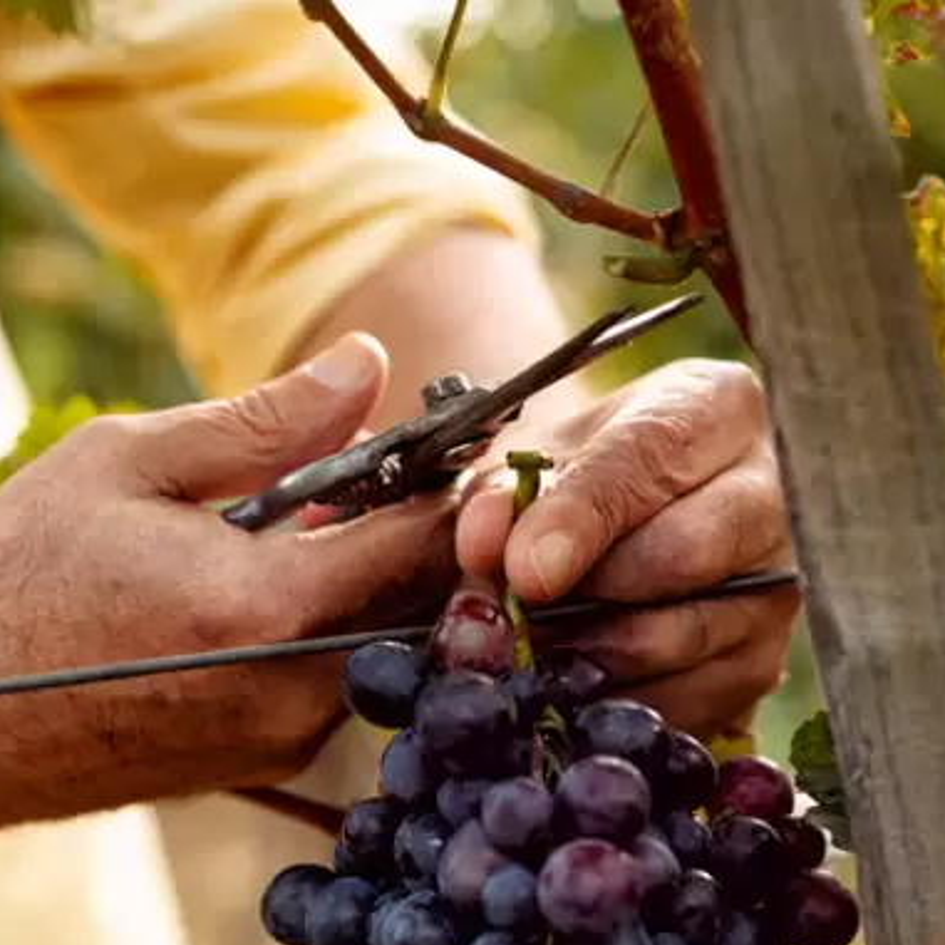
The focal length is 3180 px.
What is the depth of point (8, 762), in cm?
105.6
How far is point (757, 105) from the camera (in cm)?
63.0
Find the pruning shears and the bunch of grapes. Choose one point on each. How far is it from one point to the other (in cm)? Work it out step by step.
Pruning shears: at (440, 427), depth ≈ 83.3 cm
Bunch of grapes: at (549, 906), depth ≈ 72.9 cm
Difference in the image plane ≈ 11.9 cm
Depth difference = 83.3 − 72.9 = 10.4 cm
Distance = √(difference in the image plane² + depth difference²) = √(11.9² + 10.4²) = 15.8 cm
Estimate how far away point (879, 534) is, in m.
0.65
